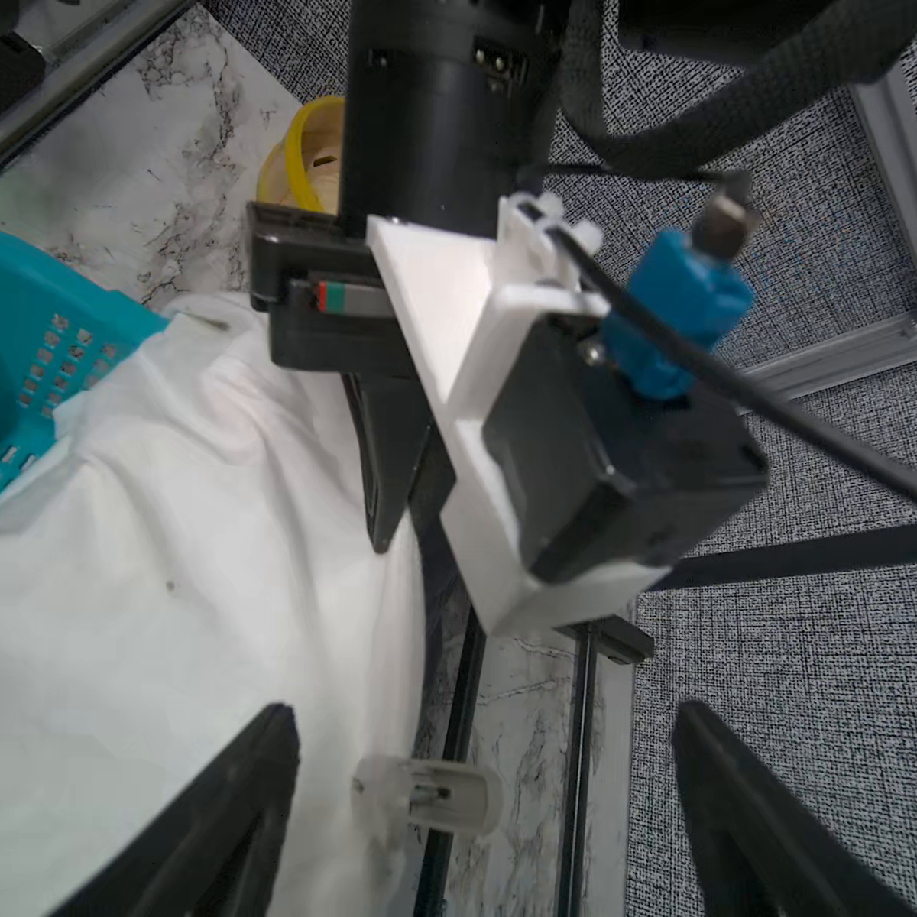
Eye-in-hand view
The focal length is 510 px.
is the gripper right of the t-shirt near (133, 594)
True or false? true
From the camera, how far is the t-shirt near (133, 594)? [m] 0.148 metres
